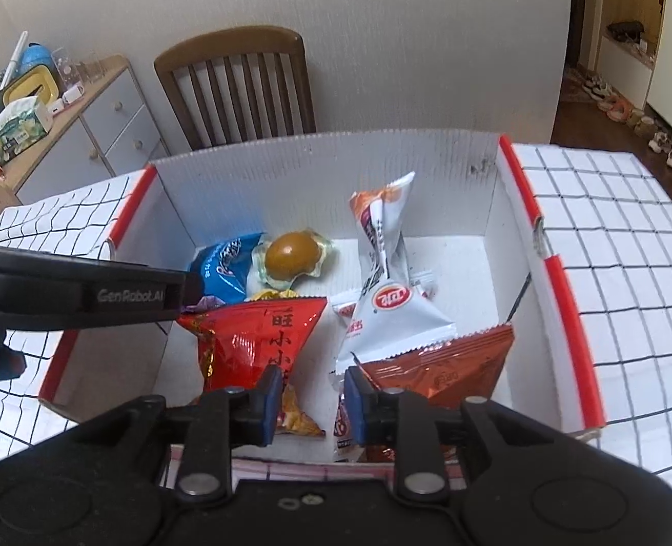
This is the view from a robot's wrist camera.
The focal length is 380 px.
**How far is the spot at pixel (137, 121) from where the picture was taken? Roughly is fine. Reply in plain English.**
Estimated at 92 centimetres.

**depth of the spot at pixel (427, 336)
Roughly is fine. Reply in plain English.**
Roughly 20 centimetres from the viewpoint.

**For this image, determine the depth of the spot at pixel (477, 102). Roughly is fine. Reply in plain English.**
Depth: 101 centimetres.

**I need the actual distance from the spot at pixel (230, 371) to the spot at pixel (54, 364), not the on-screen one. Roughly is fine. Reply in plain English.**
roughly 11 centimetres

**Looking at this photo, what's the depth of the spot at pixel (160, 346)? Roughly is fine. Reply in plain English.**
About 28 centimetres.

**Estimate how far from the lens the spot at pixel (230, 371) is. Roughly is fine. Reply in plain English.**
Its depth is about 21 centimetres.

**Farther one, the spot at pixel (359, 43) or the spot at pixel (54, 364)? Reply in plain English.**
It's the spot at pixel (359, 43).

